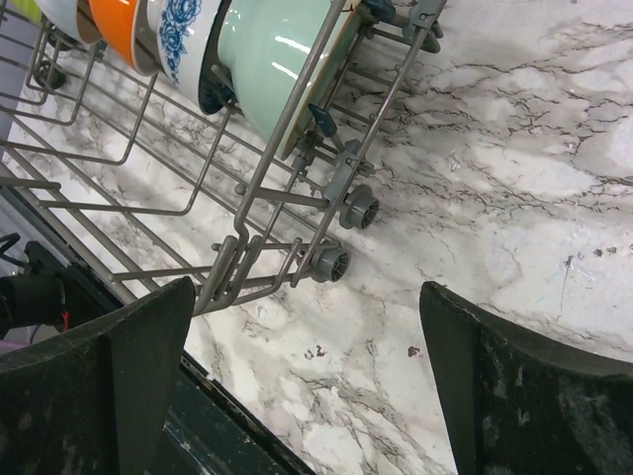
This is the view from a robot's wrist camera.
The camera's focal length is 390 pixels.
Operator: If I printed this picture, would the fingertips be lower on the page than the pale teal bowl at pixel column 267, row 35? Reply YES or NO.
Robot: YES
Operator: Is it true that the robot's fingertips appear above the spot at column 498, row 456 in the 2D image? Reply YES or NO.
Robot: YES
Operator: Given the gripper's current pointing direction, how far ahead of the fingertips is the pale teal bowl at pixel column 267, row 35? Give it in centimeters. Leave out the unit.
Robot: 12.6
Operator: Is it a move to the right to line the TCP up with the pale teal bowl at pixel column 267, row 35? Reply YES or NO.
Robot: NO
